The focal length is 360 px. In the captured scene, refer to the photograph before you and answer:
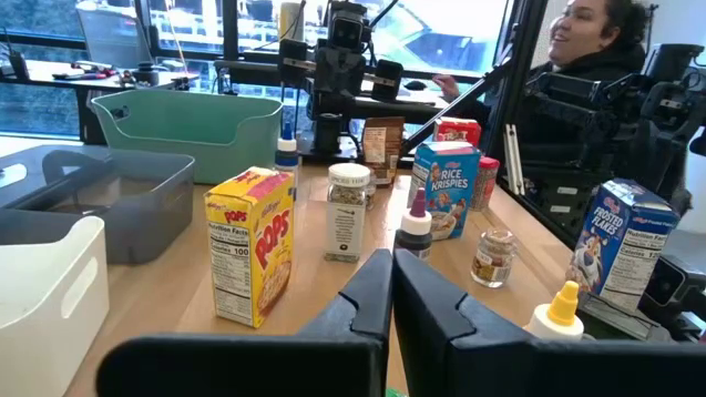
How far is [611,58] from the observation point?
2.729ft

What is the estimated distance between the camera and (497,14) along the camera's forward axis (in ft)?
10.530

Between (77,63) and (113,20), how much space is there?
2.658 feet

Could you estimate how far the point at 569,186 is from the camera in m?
0.795

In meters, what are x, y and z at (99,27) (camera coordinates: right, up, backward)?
(-1.864, 1.257, -2.635)

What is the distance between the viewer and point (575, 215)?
2.690 feet

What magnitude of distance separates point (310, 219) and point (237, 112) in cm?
30.9

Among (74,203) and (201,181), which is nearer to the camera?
(74,203)

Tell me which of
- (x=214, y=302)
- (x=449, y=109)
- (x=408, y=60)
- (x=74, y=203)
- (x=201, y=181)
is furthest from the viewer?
(x=408, y=60)

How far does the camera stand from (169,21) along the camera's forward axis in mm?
2981

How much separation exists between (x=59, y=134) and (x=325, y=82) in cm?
386.6

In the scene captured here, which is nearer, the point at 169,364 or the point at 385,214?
the point at 169,364

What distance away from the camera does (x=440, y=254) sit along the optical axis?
1.504ft

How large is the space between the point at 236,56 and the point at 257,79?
0.105m

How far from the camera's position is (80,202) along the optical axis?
49.1 cm

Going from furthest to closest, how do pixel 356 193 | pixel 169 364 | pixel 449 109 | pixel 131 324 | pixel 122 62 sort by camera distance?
1. pixel 122 62
2. pixel 449 109
3. pixel 356 193
4. pixel 131 324
5. pixel 169 364

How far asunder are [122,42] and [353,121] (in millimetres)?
2832

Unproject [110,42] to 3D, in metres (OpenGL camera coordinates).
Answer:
(-1.820, 1.167, -2.688)

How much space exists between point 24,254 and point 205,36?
3270 millimetres

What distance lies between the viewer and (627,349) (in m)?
0.034

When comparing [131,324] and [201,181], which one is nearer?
[131,324]

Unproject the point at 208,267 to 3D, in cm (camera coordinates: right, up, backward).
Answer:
(-15.8, -7.6, -39.2)

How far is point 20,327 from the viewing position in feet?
0.620
